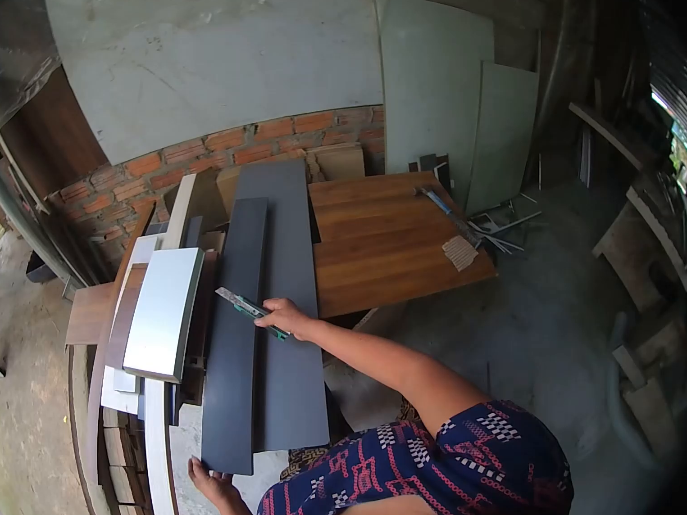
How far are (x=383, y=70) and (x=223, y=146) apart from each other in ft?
2.298

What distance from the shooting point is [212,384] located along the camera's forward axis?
0.464 meters

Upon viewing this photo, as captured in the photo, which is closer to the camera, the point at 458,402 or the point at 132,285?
the point at 458,402

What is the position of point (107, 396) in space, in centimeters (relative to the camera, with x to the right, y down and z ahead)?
(-50.2, 31.9, 38.0)

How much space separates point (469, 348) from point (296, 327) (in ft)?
3.424

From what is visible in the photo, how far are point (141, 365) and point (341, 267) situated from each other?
1.690ft

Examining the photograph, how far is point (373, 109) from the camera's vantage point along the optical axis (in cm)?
115.5

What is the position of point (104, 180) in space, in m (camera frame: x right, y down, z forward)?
(-1.007, -0.319, 0.813)

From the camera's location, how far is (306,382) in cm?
50.4

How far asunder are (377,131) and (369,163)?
17.2cm

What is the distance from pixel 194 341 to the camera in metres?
0.492

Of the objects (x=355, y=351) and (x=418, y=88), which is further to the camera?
(x=418, y=88)

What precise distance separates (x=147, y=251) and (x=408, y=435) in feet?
2.267

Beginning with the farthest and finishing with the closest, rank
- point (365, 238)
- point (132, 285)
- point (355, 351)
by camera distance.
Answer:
point (365, 238) → point (132, 285) → point (355, 351)

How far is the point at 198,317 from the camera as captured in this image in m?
0.510

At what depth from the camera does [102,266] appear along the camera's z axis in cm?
102.4

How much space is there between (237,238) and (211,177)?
47.8 centimetres

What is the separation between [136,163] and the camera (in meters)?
0.845

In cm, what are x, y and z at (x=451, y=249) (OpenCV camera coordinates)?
(30.4, -2.0, 73.4)

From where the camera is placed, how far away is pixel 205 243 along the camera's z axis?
0.680 meters

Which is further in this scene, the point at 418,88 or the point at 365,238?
the point at 418,88

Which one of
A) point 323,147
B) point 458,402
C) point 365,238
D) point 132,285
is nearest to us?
point 458,402

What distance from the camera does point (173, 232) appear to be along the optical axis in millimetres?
620
